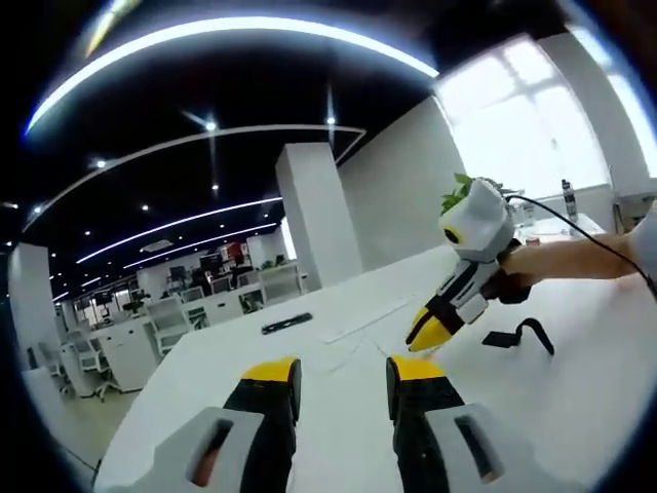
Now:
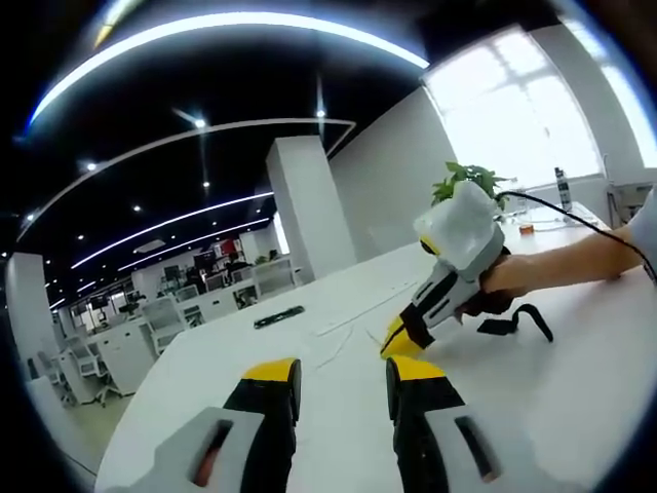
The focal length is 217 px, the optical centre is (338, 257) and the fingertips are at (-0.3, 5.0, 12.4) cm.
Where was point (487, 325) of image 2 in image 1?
[491, 337]
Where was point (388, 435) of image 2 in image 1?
[389, 437]
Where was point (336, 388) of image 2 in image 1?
[343, 395]
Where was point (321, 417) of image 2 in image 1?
[328, 422]
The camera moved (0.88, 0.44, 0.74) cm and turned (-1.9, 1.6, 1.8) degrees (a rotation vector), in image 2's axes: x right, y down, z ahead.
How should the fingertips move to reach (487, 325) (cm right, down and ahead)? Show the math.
In image 1: (491, 337)
Lens distortion: too large to triangulate
Depth ~ 23.6 cm
Right of the camera ~ 20.3 cm
Down from the camera ~ 9.2 cm
From the fingertips = (right, down, depth) - fingertips = (20.3, 9.2, 23.6) - (-0.3, 5.0, 12.4) = (20.6, 4.2, 11.2) cm
Would closing now pinch that exact spot? no
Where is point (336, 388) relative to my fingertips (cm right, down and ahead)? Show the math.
In image 1: (343, 395)
Lens distortion: too large to triangulate
Depth ~ 22.6 cm
Right of the camera ~ -0.3 cm
Down from the camera ~ 15.7 cm
From the fingertips = (right, down, depth) - fingertips = (-0.3, 15.7, 22.6) - (-0.3, 5.0, 12.4) = (0.0, 10.7, 10.2) cm
Would closing now pinch that exact spot? no
